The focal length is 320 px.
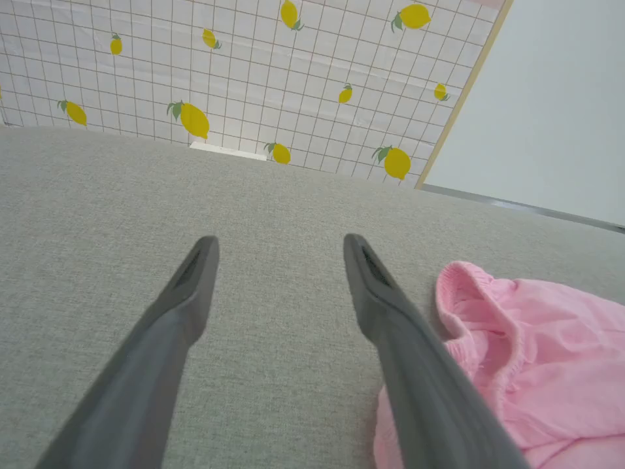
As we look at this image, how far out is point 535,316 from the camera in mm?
239

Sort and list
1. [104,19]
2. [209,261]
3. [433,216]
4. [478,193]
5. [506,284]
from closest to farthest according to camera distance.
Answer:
1. [209,261]
2. [506,284]
3. [433,216]
4. [104,19]
5. [478,193]

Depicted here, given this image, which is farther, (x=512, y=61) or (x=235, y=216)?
(x=512, y=61)

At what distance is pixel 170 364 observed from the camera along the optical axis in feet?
0.22

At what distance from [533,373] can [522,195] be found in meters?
1.25

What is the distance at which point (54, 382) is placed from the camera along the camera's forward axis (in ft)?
0.47

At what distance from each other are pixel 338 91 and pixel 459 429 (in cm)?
85.6

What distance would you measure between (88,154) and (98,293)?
0.692 ft

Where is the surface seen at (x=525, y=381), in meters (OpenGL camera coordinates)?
(0.124, -0.086, -0.202)

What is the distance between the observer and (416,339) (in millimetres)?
72

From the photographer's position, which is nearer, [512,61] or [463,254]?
[463,254]

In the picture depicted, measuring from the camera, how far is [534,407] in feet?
0.62

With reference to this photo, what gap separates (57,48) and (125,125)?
0.780 feet

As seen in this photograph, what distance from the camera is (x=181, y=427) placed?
0.486 ft

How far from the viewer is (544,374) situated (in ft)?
0.67

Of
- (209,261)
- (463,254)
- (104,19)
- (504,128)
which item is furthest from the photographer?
(504,128)

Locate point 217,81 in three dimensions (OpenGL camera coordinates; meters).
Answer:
(-0.242, 0.394, -0.776)

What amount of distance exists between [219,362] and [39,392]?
8.9 centimetres

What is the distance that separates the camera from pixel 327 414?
0.17 metres

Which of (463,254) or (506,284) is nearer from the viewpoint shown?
(506,284)

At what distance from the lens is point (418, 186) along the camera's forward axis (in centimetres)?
99.9

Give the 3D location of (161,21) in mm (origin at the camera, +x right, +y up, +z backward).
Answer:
(-351, 503, -682)

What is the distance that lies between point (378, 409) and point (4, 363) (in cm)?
19.9
